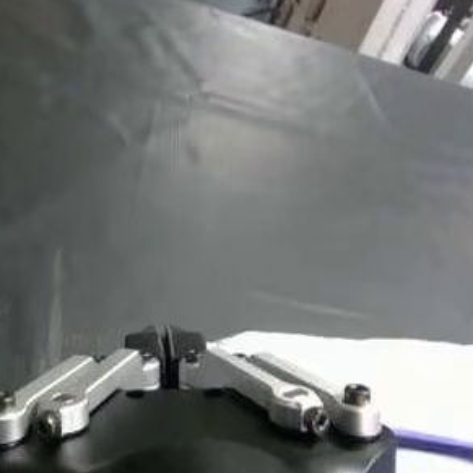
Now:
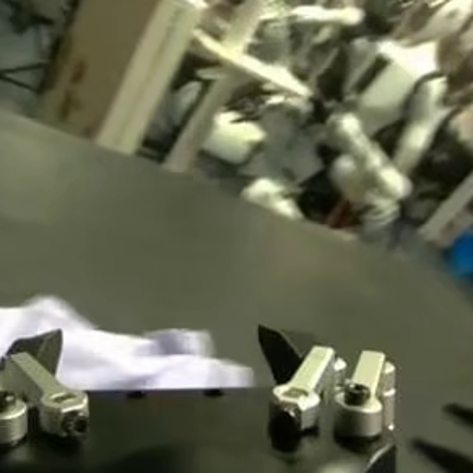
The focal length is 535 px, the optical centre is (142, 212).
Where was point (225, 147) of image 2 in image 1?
out of view
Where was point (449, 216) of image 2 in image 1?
out of view
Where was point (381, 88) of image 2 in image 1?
out of view
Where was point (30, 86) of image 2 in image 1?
hidden
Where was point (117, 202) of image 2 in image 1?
[441, 122]
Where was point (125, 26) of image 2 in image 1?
out of view
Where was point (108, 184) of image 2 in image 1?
[425, 104]
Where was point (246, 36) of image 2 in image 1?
out of view
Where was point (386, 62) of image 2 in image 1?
out of view
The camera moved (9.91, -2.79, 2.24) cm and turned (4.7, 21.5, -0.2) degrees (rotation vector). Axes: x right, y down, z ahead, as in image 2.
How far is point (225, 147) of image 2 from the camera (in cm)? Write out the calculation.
Match in image 1: out of view, so can't triangulate
Estimated depth ≈ 298.4 cm
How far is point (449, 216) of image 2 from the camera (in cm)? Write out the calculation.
Match in image 1: out of view, so can't triangulate
Estimated depth ≈ 360.5 cm
